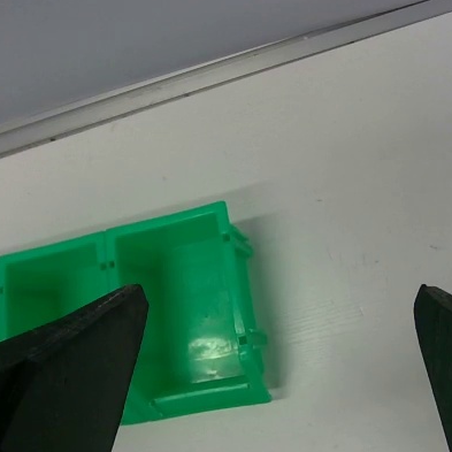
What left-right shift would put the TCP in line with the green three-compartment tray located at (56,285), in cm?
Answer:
Left: 24.2 centimetres.
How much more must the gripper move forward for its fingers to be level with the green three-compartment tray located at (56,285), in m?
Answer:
0.195 metres.
